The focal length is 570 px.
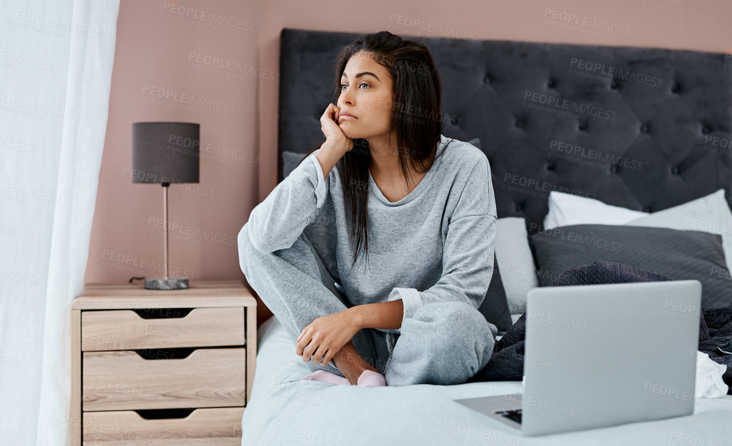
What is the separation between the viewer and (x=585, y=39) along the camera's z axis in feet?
7.97

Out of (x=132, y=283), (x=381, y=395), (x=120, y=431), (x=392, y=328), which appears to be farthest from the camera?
(x=132, y=283)

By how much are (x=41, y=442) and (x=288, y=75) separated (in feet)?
4.62

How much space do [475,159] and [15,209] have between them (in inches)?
46.5

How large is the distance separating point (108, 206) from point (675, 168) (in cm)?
224

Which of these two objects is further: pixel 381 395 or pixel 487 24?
pixel 487 24

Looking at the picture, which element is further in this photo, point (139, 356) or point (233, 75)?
point (233, 75)

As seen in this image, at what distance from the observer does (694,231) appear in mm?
1939

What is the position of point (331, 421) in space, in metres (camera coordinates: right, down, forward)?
(-0.05, 0.31, 0.88)

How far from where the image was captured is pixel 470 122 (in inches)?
88.6

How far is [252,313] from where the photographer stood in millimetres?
1683

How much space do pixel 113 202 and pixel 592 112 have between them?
190 centimetres

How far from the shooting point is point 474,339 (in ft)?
3.25

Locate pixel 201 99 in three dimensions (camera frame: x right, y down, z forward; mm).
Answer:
(-619, -465, 2152)

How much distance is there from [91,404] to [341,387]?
0.96 m

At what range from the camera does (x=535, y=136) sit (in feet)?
7.53

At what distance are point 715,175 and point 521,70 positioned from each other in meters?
0.91

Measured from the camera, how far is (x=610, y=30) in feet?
8.02

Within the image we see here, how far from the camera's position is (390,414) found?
0.84 m

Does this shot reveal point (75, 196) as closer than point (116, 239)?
Yes

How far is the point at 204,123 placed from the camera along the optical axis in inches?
84.9

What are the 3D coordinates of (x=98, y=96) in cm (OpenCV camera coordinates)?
(-79, -37, 168)

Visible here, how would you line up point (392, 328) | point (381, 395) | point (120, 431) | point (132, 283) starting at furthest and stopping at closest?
point (132, 283), point (120, 431), point (392, 328), point (381, 395)
